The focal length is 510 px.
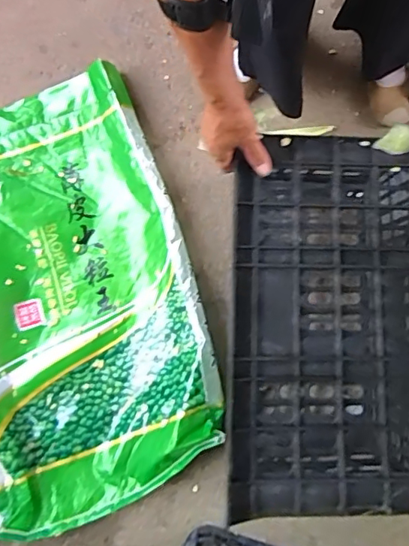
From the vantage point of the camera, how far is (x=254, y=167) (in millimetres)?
619

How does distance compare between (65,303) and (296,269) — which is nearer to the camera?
(296,269)

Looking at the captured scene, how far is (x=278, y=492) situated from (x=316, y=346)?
0.160m

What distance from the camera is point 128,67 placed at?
3.336 ft

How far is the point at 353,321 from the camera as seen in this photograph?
625mm

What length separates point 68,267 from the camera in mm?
1002

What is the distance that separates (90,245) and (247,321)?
471 mm

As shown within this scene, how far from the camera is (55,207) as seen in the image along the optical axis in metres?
1.008

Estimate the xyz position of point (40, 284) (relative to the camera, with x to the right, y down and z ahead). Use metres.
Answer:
(-0.296, 0.010, 1.004)

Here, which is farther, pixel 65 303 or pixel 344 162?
pixel 65 303

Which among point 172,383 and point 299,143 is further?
point 172,383

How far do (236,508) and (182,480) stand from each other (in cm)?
35.4

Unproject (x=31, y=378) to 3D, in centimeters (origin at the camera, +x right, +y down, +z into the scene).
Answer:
(-29.4, 16.9, 98.6)

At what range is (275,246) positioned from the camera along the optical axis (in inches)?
24.74

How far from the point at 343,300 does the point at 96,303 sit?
0.513 metres

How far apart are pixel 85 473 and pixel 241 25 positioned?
0.800 m

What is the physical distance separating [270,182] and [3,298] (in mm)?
586

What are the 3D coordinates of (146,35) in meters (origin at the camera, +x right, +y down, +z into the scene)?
(-0.121, -0.494, 1.014)

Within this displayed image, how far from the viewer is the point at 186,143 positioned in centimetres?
99.1

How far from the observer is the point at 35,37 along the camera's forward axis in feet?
3.391

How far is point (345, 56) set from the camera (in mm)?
971
